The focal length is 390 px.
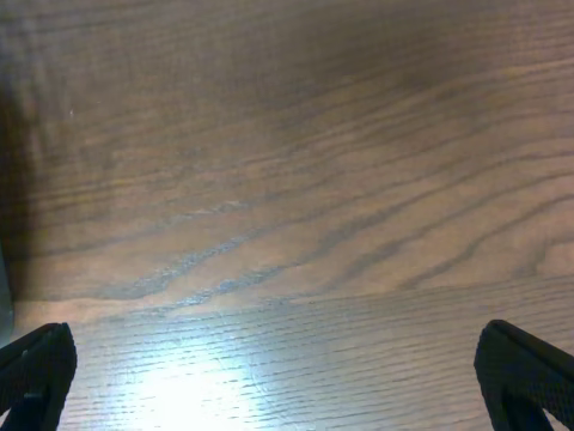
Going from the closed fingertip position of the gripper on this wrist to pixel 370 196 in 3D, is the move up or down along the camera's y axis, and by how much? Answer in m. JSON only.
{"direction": "up", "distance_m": 0.046}

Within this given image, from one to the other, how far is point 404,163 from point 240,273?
0.390 ft

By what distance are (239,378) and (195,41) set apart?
21.2cm

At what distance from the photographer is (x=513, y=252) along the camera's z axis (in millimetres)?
229

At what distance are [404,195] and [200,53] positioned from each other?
0.504 ft

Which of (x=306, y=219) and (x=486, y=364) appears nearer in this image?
(x=486, y=364)

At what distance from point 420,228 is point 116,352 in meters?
0.203

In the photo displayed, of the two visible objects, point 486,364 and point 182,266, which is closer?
point 486,364

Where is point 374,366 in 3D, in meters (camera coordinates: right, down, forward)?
(0.052, 0.090, 0.233)

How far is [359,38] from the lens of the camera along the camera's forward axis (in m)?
0.236

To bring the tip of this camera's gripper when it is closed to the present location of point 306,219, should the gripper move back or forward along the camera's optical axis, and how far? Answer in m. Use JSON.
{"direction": "forward", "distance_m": 0.141}

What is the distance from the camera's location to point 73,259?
0.243m

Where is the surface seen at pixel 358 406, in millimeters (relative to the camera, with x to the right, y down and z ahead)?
(42, 114, 233)

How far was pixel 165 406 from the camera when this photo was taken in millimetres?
239

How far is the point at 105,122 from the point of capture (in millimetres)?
243

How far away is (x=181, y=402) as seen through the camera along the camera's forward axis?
239 mm

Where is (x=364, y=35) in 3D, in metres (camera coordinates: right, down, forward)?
(0.047, -0.109, 0.236)

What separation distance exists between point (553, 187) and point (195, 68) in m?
0.225

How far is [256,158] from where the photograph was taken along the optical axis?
238 mm

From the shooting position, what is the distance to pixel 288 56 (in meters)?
0.238

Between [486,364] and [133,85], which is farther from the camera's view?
[133,85]

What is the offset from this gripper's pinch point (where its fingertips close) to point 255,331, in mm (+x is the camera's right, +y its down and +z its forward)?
(-16, 36, 142)

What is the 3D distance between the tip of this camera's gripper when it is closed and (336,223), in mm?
147

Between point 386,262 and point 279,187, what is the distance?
79 mm

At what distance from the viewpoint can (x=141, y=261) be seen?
24.1 cm
